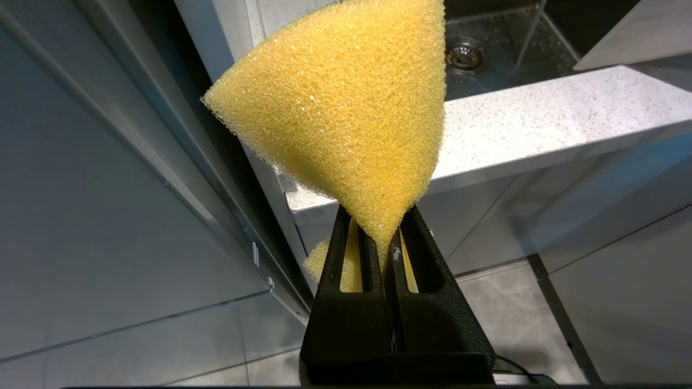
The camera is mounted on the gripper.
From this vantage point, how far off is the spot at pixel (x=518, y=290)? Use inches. about 40.0 inches
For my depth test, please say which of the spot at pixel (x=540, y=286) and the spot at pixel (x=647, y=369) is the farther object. the spot at pixel (x=540, y=286)
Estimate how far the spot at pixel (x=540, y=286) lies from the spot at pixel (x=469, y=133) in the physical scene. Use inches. about 31.1 inches
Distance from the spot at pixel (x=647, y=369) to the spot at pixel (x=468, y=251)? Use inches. about 16.8 inches
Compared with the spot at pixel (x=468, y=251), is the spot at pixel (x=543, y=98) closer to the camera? yes
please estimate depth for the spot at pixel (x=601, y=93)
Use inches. about 17.2 inches
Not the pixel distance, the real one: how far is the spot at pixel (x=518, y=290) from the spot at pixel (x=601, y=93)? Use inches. about 28.5 inches
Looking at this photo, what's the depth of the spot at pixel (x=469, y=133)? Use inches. about 16.2 inches
